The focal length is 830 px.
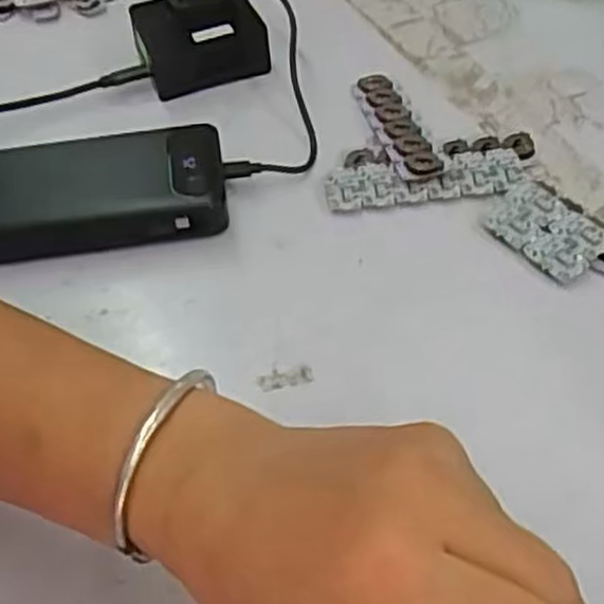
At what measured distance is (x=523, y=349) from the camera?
0.380m

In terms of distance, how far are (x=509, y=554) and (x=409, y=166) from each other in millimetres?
287

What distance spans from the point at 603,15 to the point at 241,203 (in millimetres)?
299

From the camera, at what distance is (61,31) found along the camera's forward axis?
586mm

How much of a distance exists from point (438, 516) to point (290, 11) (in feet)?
1.357

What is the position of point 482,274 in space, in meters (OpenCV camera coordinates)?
(0.090, -0.014, 0.412)

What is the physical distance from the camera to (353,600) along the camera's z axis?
19.4 centimetres

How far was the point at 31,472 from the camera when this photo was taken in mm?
255

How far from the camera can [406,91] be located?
0.512m

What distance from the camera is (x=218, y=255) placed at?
43.5cm

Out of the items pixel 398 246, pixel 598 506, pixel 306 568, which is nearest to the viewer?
pixel 306 568

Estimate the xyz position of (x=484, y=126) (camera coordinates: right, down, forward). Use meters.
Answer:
(0.109, -0.106, 0.493)

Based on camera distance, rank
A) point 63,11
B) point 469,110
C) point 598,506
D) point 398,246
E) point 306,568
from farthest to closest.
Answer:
point 63,11 → point 469,110 → point 398,246 → point 598,506 → point 306,568

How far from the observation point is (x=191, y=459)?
244mm

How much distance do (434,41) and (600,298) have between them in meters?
0.240

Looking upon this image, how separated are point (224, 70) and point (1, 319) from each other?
29.1 centimetres

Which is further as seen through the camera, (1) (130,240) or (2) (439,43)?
(2) (439,43)

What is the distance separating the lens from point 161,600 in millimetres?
319

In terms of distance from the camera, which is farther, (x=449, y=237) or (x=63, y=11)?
(x=63, y=11)

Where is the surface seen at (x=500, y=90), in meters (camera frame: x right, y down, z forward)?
(0.125, -0.134, 0.516)

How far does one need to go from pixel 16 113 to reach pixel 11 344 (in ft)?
0.919

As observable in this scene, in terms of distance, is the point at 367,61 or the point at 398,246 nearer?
the point at 398,246

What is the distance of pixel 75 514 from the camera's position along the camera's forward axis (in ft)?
0.840
